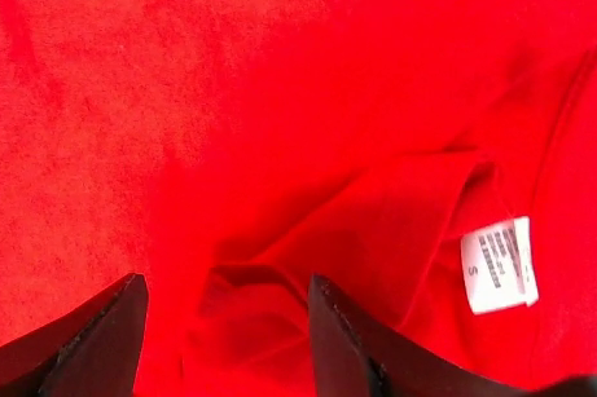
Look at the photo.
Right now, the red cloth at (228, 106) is 6.2 centimetres from the gripper tips.
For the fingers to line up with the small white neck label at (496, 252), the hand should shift 8.4 centimetres right.
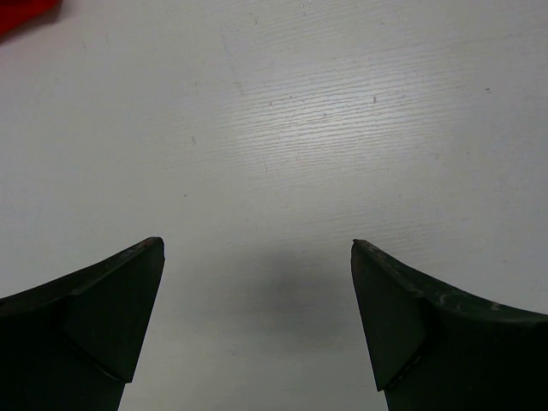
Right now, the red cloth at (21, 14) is 34.6 centimetres from the gripper tips.
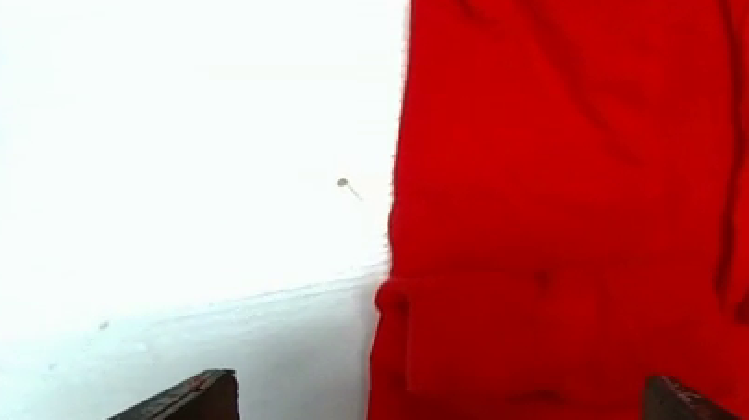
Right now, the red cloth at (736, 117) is 15.2 centimetres from the gripper tips.
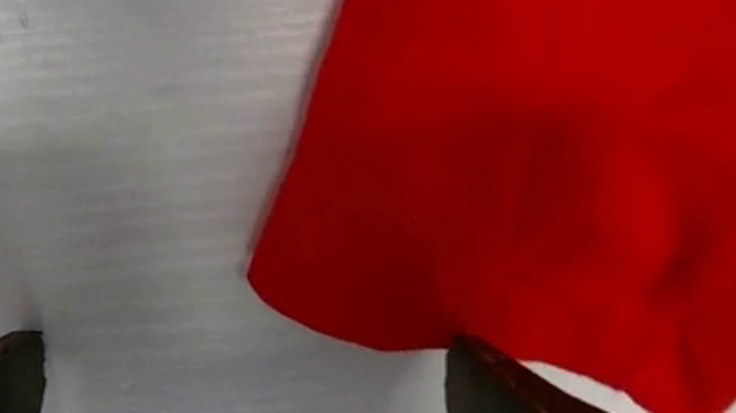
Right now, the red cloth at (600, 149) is 7.8 centimetres from the gripper tips.
